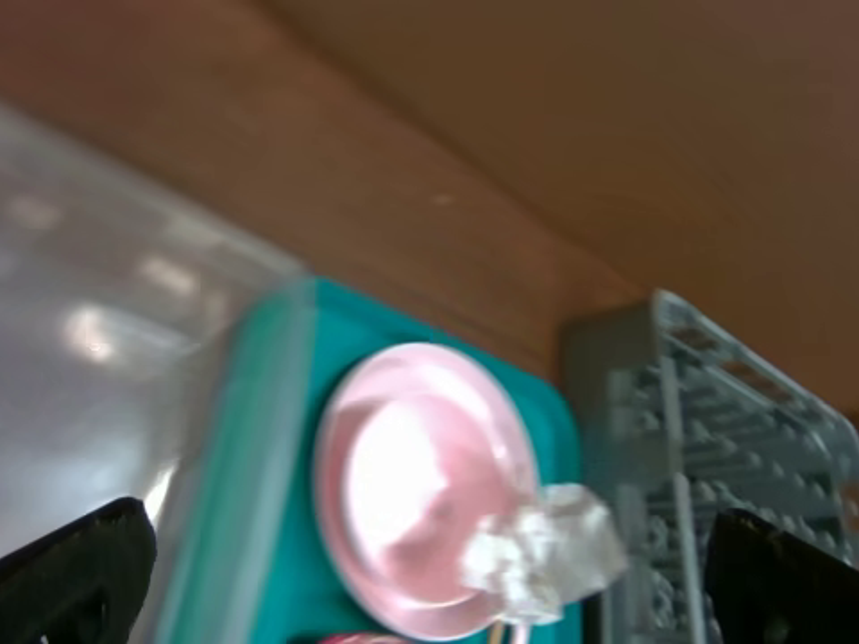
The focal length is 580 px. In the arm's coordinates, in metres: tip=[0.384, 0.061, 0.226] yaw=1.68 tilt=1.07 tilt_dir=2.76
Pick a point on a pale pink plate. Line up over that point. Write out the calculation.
Pale pink plate: at (423, 457)
Spot straight below the gripper: (90, 560)
Offset right in the image ≈ 0.184 m
Offset up in the image ≈ 0.071 m
Image right, in the arm's axes = (cos(yaw), sin(yaw)) = (cos(1.68), sin(1.68)) = (-0.109, 0.994)
Image up, in the arm's axes = (-sin(yaw), cos(yaw)) = (-0.994, -0.109)
Move = offset right × image right + offset up × image up = 0.184 × (-0.109, 0.994) + 0.071 × (-0.994, -0.109) = (-0.091, 0.175) m
New position = tip + move = (0.384, 0.061) + (-0.091, 0.175) = (0.293, 0.236) m
Length of the move = √((-0.091)² + 0.175²) = 0.197 m
Lined up to begin with (within 0.02 m)? 0.197 ≥ 0.02, so no
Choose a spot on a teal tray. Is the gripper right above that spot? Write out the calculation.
Teal tray: at (305, 609)
Spot straight below the gripper: (90, 560)
Offset right in the image ≈ 0.110 m
Offset up in the image ≈ -0.020 m
Image right, in the arm's axes = (cos(yaw), sin(yaw)) = (cos(1.68), sin(1.68)) = (-0.109, 0.994)
Image up, in the arm's axes = (-sin(yaw), cos(yaw)) = (-0.994, -0.109)
Move = offset right × image right + offset up × image up = 0.110 × (-0.109, 0.994) + (-0.020) × (-0.994, -0.109) = (0.008, 0.112) m
New position = tip + move = (0.384, 0.061) + (0.008, 0.112) = (0.392, 0.173) m
Length of the move = √(0.008² + 0.112²) = 0.112 m
Lined up (within 0.02 m)? 0.112 ≥ 0.02, so no
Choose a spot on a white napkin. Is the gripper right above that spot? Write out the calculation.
White napkin: at (543, 557)
Spot straight below the gripper: (90, 560)
Offset right in the image ≈ 0.222 m
Offset up in the image ≈ 0.009 m
Image right, in the arm's axes = (cos(yaw), sin(yaw)) = (cos(1.68), sin(1.68)) = (-0.109, 0.994)
Image up, in the arm's axes = (-sin(yaw), cos(yaw)) = (-0.994, -0.109)
Move = offset right × image right + offset up × image up = 0.222 × (-0.109, 0.994) + 0.009 × (-0.994, -0.109) = (-0.033, 0.220) m
New position = tip + move = (0.384, 0.061) + (-0.033, 0.220) = (0.351, 0.281) m
Length of the move = √((-0.033)² + 0.220²) = 0.222 m
Lined up (within 0.02 m)? 0.222 ≥ 0.02, so no
